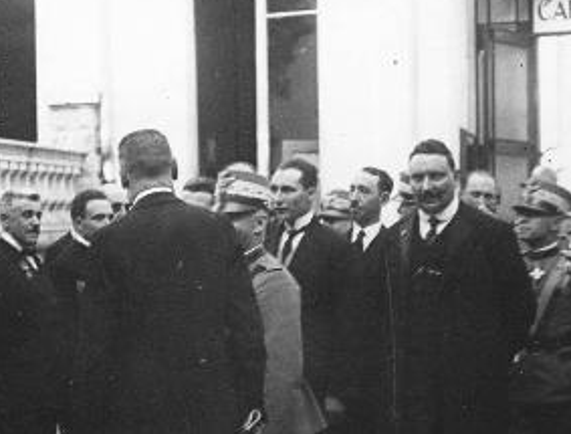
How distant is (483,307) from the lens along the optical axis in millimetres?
4052

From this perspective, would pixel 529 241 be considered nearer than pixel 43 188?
Yes

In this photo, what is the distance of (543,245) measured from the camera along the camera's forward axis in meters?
4.30

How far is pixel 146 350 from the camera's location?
3.36 meters

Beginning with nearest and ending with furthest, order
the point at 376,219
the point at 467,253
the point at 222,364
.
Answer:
1. the point at 222,364
2. the point at 467,253
3. the point at 376,219

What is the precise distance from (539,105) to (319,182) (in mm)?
1298

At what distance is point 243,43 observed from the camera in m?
4.64

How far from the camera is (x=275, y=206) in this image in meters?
4.72

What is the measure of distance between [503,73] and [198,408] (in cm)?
146

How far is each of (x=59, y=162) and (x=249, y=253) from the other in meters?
1.35

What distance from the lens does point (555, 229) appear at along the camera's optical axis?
4.22m

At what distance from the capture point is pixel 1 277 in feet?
14.5

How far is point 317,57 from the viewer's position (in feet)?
14.1

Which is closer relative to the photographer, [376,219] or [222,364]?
[222,364]

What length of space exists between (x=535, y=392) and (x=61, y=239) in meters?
2.19

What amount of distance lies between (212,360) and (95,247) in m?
0.46

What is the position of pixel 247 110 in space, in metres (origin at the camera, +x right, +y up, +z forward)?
(-0.15, 0.41, 4.69)

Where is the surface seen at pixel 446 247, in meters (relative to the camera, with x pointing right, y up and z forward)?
(0.55, -0.10, 4.11)

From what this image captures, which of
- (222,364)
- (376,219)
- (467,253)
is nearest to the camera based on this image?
(222,364)

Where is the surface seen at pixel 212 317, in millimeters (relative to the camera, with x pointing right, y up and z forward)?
(-209, -290, 3434)

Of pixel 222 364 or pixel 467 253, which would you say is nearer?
pixel 222 364

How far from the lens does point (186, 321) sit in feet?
11.1

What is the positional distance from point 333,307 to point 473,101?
1.02m
